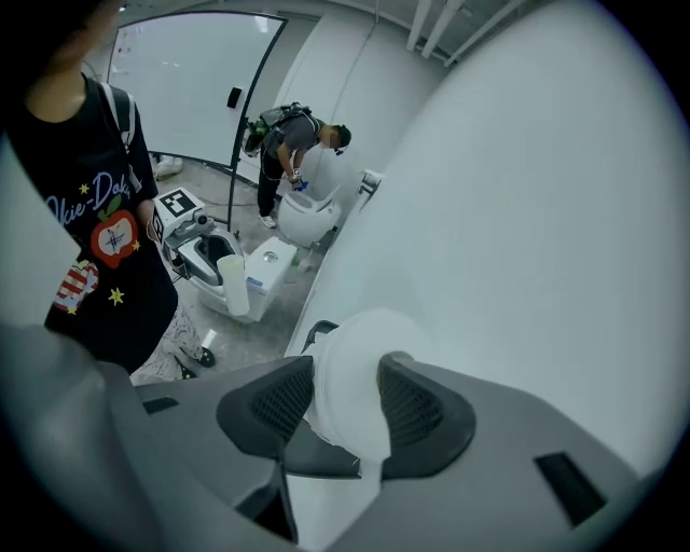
The spot @ <361, 356> closer than 6.1 in to the lens? Answer: yes
Would you say the spot at <371, 322> lies more than 6 in from where the camera is? Answer: no
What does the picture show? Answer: A fisheye view from a gripper holding a white object, with a person in a black printed T-shirt at the left and another person leaning over a white toilet in the background.
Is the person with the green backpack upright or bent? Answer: Bent
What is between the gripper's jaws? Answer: a rounded white object
